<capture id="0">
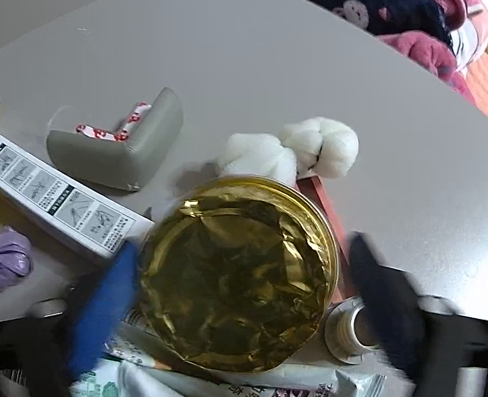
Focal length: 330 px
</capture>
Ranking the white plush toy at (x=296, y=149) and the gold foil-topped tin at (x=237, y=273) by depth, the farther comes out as the white plush toy.
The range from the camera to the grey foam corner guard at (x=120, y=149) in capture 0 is 156 mm.
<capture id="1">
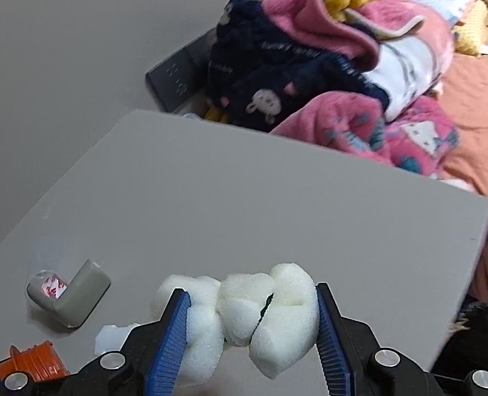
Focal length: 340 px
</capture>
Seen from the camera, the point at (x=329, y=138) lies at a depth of 357 mm.
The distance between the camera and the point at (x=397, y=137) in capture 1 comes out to 496 mm.
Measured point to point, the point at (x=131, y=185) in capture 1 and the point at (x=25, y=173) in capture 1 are 191 mm apart.
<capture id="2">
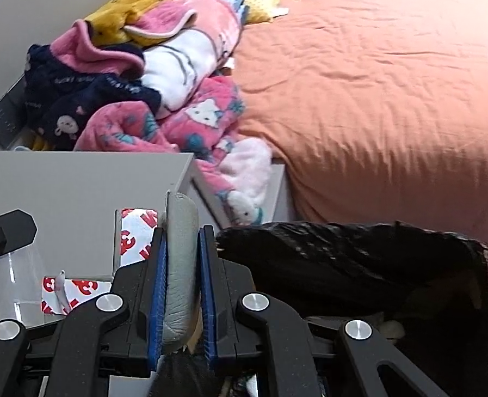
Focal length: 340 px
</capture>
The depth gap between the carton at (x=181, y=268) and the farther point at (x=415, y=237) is 207 mm.
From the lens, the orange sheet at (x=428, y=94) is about 671 mm away.
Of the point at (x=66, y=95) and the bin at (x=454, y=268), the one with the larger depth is the point at (x=66, y=95).
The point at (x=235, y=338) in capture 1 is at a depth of 111 mm.
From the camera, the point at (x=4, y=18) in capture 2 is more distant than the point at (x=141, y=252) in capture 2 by 369 mm.
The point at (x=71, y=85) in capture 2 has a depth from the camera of 502 mm.
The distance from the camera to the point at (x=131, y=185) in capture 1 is 358 mm.
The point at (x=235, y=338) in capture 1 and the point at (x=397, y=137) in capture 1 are 482 mm apart.
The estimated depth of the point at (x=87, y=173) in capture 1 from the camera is 417 mm.
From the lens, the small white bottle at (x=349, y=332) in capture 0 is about 123 mm away.
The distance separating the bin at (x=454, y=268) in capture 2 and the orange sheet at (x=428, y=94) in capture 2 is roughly 529 mm.
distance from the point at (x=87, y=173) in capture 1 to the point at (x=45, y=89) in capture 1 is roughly 138 mm
